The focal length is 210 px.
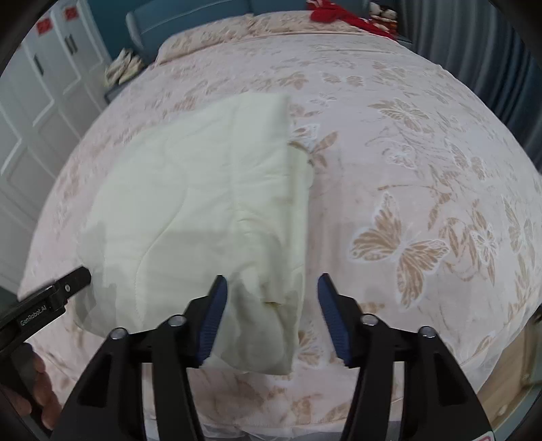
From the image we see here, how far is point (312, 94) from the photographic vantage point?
1.279 feet

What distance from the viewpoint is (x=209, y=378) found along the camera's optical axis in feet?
0.56

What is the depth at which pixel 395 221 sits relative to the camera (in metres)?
0.22

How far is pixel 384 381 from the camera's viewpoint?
4.3cm

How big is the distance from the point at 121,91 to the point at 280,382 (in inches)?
83.89

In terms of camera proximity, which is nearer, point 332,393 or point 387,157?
point 332,393

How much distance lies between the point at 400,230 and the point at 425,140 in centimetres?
22.1

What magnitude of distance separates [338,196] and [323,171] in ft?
0.15

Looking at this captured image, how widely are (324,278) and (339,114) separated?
1.147 ft

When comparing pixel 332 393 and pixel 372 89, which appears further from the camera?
pixel 372 89

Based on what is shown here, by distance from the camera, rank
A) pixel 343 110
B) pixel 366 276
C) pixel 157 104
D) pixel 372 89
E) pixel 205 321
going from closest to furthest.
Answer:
pixel 205 321 → pixel 366 276 → pixel 343 110 → pixel 372 89 → pixel 157 104

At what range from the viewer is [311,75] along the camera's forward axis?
448 millimetres

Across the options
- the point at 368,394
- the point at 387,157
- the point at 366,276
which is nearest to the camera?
the point at 368,394

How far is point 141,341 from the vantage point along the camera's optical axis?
2.52 inches

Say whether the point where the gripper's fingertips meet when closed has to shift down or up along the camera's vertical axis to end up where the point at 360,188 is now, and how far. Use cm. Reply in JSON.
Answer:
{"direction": "up", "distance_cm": 8.8}

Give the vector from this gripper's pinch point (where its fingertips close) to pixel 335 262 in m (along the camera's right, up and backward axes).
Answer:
(0.066, 0.001, -0.085)

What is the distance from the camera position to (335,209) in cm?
24.5

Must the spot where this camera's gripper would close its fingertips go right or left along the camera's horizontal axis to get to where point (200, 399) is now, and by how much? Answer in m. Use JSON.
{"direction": "left", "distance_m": 0.078}

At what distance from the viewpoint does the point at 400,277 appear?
7.51 inches

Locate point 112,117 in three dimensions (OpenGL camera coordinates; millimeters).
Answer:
(-653, 454, -585)

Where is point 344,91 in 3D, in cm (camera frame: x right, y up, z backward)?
(16.7, 31.6, -39.0)

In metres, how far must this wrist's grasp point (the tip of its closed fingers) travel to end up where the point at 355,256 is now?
0.12

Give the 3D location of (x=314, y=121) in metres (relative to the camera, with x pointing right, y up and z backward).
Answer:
(0.075, 0.189, -0.335)

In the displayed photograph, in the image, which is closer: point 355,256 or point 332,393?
point 332,393

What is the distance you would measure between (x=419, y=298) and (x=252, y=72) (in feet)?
2.20

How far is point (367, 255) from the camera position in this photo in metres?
0.21

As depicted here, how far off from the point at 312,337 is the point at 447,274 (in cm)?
17.5
